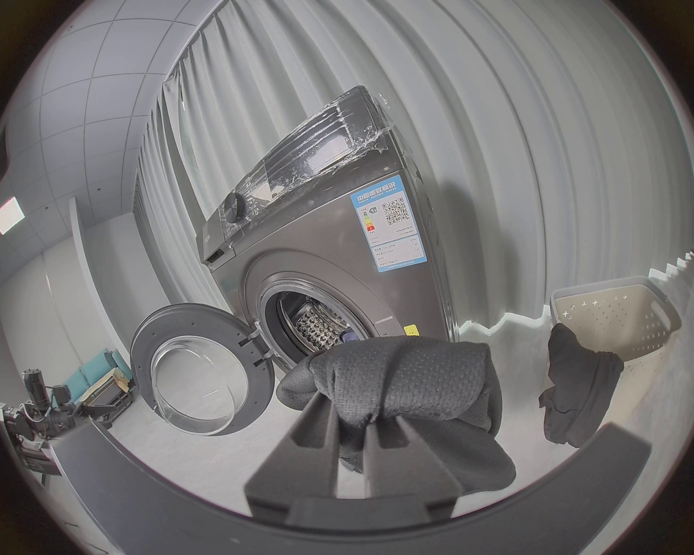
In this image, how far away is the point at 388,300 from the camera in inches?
10.83

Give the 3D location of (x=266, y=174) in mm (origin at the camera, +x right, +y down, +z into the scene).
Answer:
(-131, -167, 268)

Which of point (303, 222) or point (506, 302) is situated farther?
point (506, 302)

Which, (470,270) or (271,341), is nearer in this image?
(271,341)

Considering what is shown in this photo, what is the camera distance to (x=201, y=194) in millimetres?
1180

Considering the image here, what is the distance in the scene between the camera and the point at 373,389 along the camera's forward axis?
0.205ft

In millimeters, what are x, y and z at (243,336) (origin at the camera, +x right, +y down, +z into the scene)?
(-290, 168, 473)

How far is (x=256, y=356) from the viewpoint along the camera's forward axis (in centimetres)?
49.1

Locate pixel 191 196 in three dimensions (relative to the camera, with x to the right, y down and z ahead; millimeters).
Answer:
(-1316, -685, 1227)

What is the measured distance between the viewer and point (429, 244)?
8.79 inches

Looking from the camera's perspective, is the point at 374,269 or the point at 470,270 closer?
the point at 374,269

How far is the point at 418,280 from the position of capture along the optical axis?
241 millimetres

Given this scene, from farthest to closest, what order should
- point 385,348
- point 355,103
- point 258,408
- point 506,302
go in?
point 506,302 → point 258,408 → point 355,103 → point 385,348

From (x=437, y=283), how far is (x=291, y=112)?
1.005m

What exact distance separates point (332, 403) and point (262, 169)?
336 millimetres

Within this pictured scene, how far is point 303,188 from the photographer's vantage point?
0.247 metres

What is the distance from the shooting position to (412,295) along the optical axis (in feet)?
0.836

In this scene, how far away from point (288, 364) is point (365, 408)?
0.562 meters

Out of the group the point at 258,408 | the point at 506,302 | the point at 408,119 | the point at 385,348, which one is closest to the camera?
the point at 385,348

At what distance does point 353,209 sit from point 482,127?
2.464 ft

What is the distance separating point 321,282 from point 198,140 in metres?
1.642

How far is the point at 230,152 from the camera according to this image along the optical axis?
0.934m

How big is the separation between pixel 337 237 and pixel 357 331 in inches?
6.82
